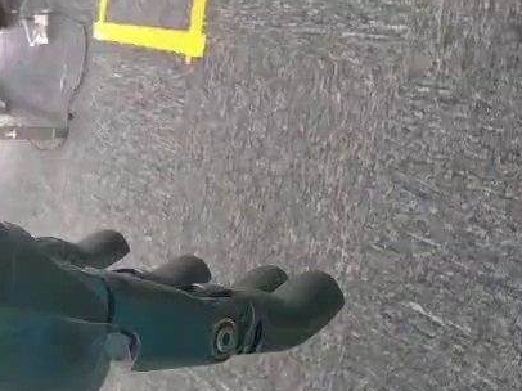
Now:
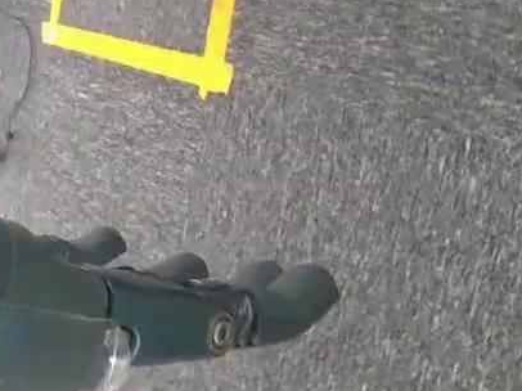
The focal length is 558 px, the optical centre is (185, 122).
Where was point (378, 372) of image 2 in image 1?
out of view
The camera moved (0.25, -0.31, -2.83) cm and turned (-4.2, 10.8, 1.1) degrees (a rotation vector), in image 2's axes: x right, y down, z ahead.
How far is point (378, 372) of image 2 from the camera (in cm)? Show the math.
In image 1: out of view, so can't triangulate
Estimated depth ~ 54.3 cm
